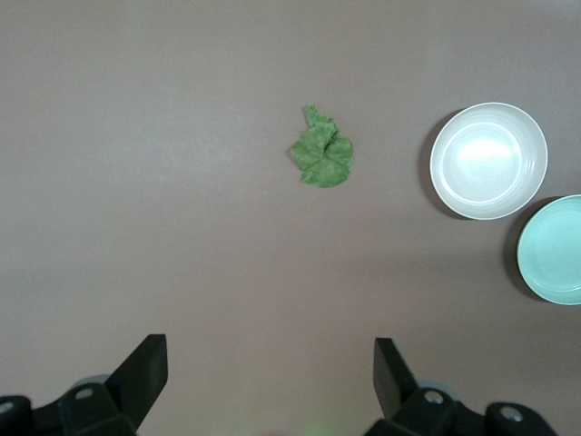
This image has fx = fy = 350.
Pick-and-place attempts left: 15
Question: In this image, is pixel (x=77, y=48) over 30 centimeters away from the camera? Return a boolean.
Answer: True

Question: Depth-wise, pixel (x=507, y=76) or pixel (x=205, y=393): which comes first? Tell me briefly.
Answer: Should be pixel (x=507, y=76).

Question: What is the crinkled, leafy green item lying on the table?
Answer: A lettuce leaf

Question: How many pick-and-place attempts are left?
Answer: There are 15 pick-and-place attempts left.

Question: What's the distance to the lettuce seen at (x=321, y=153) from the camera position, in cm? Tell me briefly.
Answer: Approximately 61.6 centimeters.

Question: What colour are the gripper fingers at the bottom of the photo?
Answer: Black

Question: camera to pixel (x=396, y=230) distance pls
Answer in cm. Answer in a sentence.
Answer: It's roughly 64.1 centimeters from the lens.

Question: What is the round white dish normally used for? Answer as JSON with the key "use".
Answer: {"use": "holding or serving food"}

